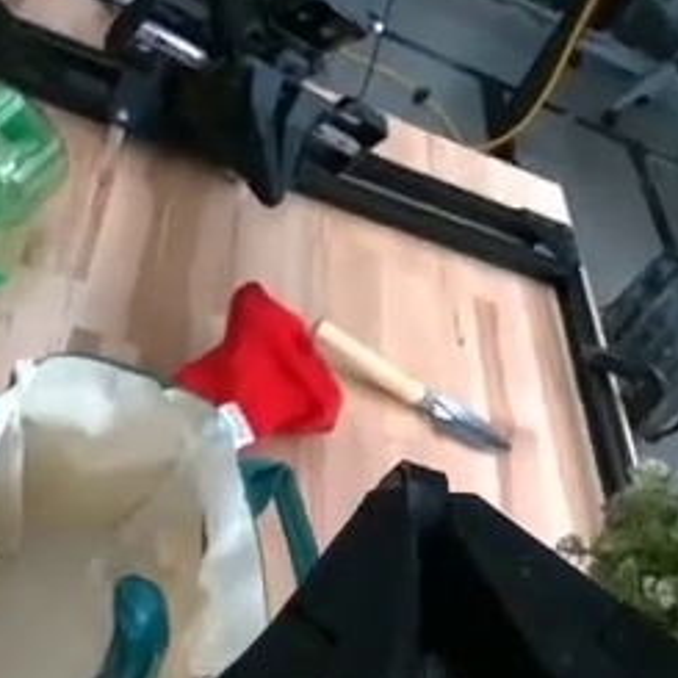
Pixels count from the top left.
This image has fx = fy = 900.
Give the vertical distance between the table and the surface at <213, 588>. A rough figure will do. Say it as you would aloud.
one hundred thirty-seven millimetres
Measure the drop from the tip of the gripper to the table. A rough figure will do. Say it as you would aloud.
three hundred sixty-three millimetres
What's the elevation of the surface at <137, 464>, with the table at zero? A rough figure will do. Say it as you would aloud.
one hundred millimetres
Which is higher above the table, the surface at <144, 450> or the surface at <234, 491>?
the surface at <234, 491>
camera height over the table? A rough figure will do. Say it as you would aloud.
four hundred forty-two millimetres
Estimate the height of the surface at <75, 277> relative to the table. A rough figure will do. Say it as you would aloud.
zero millimetres
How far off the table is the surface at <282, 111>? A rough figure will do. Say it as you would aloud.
one hundred seventy millimetres
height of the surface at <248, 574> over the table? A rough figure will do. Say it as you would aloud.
one hundred forty-two millimetres
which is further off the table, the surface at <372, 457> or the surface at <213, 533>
the surface at <213, 533>
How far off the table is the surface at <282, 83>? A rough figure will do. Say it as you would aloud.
one hundred eighty-one millimetres
